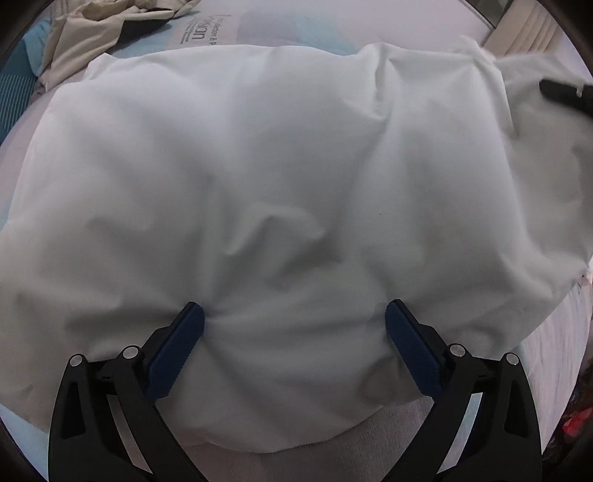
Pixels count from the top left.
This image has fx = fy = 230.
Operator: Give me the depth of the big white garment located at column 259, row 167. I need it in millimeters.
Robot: 122 millimeters from the camera.
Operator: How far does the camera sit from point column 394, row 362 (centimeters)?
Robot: Looks like 10.0 centimeters.
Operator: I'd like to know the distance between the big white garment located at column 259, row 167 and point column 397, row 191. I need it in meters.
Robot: About 0.081 meters apart.
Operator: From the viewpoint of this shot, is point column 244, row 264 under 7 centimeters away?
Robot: no
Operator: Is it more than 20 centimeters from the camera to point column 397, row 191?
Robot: no
